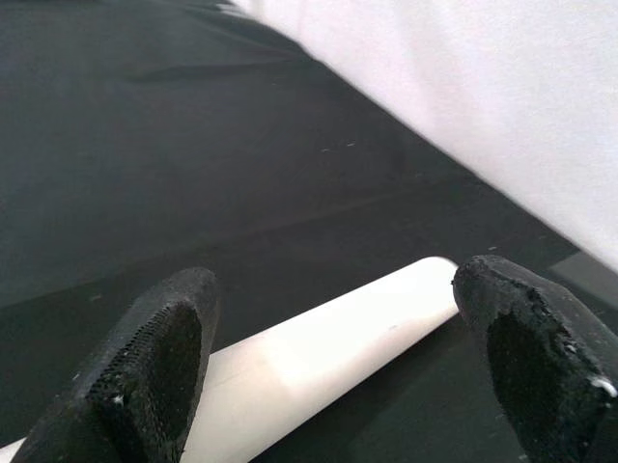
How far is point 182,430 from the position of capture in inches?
2.97

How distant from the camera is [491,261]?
0.091 metres

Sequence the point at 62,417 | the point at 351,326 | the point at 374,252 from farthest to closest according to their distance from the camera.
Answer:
the point at 374,252, the point at 351,326, the point at 62,417

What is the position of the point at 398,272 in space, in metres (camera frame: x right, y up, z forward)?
(0.041, -0.021, 0.180)

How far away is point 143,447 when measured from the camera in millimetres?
63

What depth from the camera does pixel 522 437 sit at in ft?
0.242

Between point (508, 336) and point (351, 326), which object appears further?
point (351, 326)

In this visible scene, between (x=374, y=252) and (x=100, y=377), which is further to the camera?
(x=374, y=252)

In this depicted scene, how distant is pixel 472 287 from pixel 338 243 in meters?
0.165

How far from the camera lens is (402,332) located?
0.160 m

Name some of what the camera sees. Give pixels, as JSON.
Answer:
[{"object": "white table leg", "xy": [319, 357]}]

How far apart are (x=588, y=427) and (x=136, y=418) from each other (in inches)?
2.74

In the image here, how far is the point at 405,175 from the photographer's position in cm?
33.9

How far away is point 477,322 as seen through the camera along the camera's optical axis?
3.49 inches

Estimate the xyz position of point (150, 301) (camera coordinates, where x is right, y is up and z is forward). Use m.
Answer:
(-0.031, -0.015, 0.076)

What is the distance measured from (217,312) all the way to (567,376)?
74mm

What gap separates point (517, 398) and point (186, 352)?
0.065 meters

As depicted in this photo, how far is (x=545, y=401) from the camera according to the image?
0.218 ft
